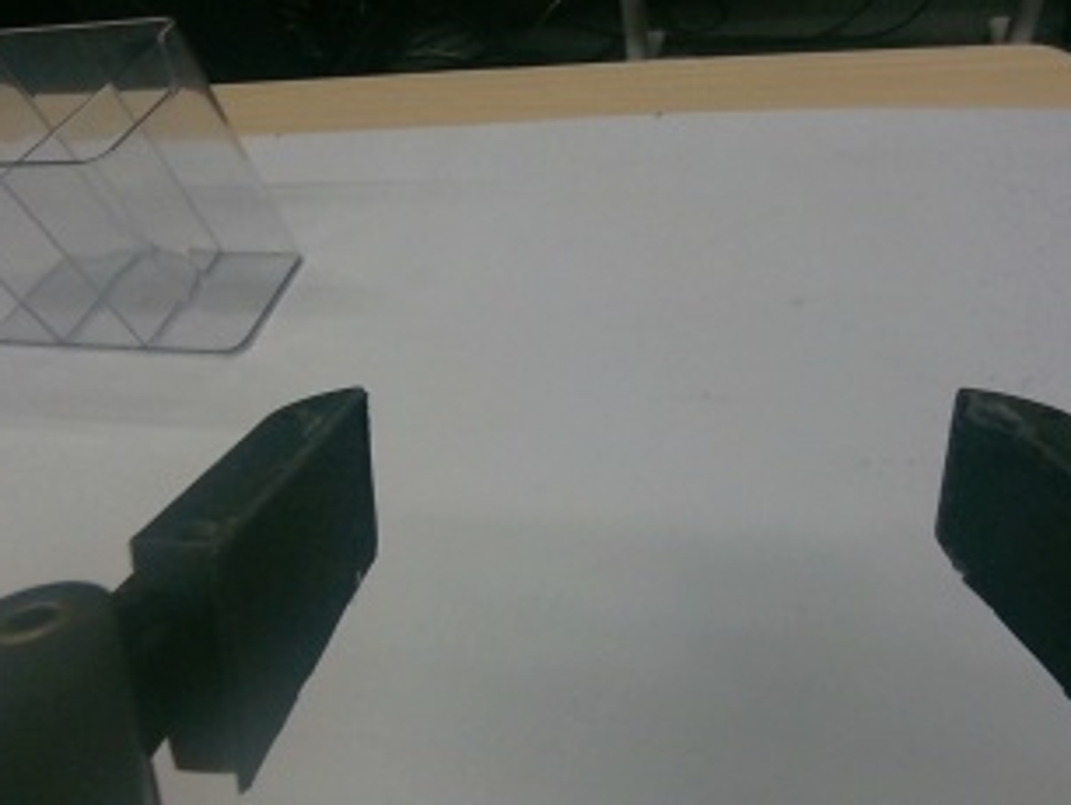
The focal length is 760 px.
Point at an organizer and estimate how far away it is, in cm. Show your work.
Position in the image: (99, 257)
Edges: (61, 30), (85, 344)
Apparent size = sqrt((85 - 61)^2 + (344 - 30)^2) = 315 px
Actual size ≈ 12.2 cm
Distance = focal length * actual size / apparent size = 760 * 12.2 / 315 = 29.4 cm
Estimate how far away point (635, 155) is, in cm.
33.4
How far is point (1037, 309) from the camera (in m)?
0.24
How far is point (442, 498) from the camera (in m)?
0.23
